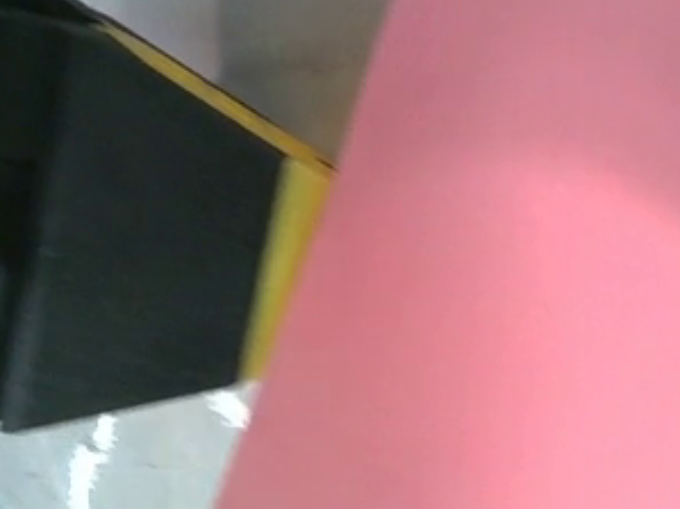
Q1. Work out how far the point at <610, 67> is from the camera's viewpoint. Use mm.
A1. 136 millimeters

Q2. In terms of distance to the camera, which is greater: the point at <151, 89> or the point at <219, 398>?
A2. the point at <219, 398>

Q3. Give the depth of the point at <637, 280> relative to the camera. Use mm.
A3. 139 millimeters

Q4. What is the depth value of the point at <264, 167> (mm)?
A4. 130 millimeters

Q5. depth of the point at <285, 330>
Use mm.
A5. 137 millimeters

